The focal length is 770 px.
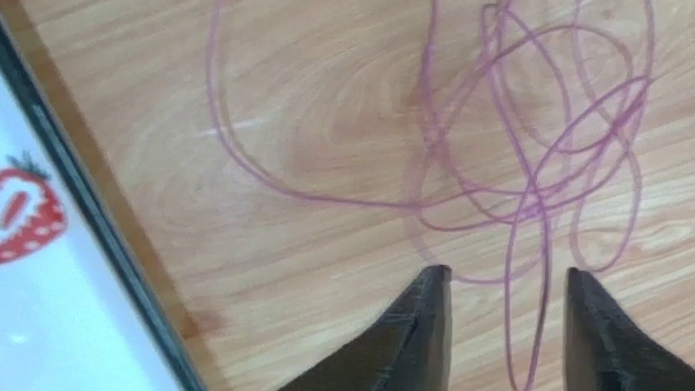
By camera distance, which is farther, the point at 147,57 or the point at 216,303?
the point at 216,303

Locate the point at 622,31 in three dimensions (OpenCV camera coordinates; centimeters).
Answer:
(11.4, -6.9, 30.3)

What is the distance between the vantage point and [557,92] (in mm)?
310

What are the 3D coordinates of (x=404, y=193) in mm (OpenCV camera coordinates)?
(25, -1, 320)

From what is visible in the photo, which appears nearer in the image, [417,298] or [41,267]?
[417,298]

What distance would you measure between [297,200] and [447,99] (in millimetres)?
73

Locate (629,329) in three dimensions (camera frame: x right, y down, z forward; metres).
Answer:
(0.040, 0.019, 0.105)

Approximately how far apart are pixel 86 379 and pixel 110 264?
0.050m

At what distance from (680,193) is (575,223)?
50 millimetres

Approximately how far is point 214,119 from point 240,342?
9.3cm

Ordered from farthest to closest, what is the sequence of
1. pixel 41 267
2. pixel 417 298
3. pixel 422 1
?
pixel 41 267 → pixel 422 1 → pixel 417 298

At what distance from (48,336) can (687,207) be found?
0.270 metres

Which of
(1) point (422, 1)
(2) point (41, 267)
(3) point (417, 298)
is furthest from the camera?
(2) point (41, 267)

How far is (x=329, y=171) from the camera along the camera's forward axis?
0.318 metres

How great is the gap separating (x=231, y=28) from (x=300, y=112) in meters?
0.040

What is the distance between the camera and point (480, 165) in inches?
12.49

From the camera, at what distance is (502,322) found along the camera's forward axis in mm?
334

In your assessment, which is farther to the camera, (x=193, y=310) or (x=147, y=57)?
(x=193, y=310)

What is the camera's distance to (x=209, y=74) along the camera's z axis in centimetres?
30.9

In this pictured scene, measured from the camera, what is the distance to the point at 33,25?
0.999 ft

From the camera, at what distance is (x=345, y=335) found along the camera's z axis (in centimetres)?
33.4

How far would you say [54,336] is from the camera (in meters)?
0.329

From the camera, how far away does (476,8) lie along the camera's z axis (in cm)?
30.2
